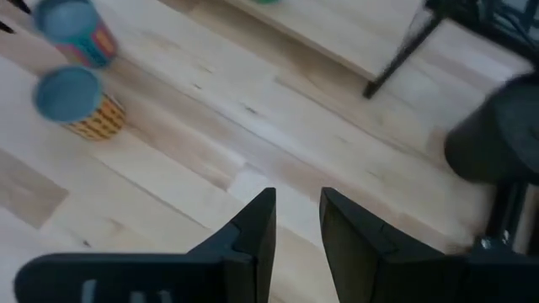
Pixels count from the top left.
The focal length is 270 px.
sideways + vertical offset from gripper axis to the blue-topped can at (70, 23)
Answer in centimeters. 23.4 cm left, 8.5 cm up
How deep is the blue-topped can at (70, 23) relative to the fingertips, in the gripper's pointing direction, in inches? 9.1 in
